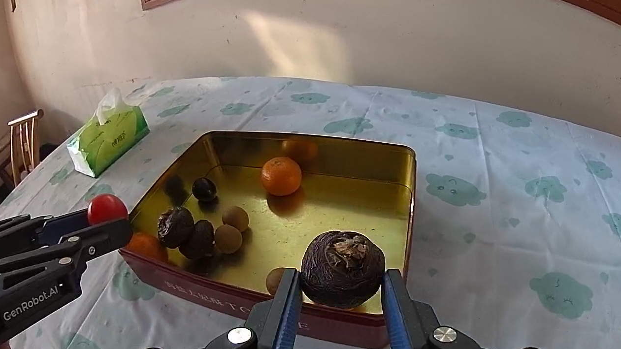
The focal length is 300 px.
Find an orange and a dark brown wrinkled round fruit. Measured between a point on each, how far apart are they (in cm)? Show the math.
Orange: pixel (280, 175), depth: about 29.1 cm
Dark brown wrinkled round fruit: pixel (343, 269), depth: about 11.3 cm
Gap in the image plane: about 7.7 cm
Depth gap = 29.1 - 11.3 = 17.8 cm
Total distance = sqrt(gap in the image plane^2 + depth gap^2) = sqrt(7.7^2 + 17.8^2) = 19.4 cm
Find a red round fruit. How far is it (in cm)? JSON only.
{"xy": [105, 206], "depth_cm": 15.4}
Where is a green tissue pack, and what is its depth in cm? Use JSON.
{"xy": [119, 124], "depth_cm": 37.8}
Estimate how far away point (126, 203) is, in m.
0.311
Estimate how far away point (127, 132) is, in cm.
39.6
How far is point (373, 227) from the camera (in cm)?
27.2
